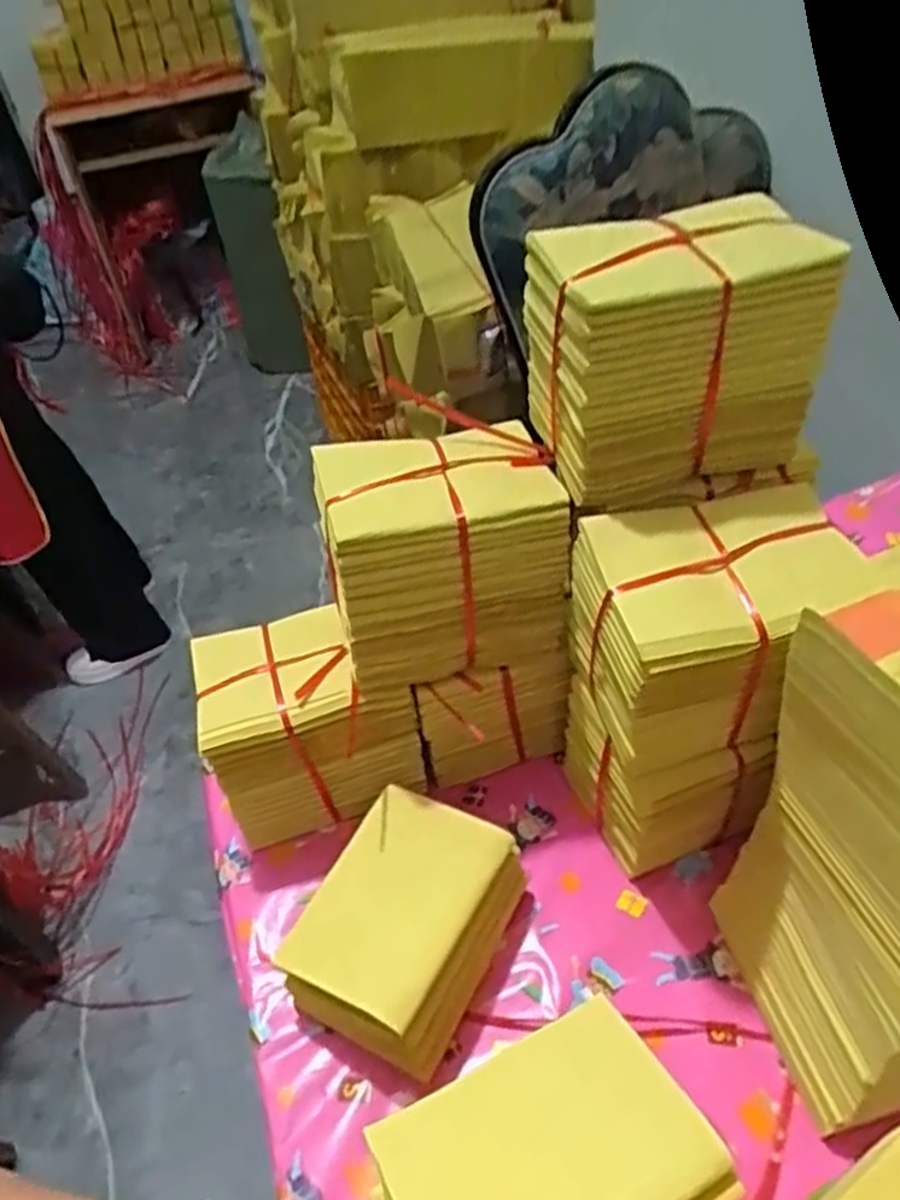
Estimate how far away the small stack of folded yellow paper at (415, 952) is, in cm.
61.9
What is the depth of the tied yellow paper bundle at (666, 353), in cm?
55.5
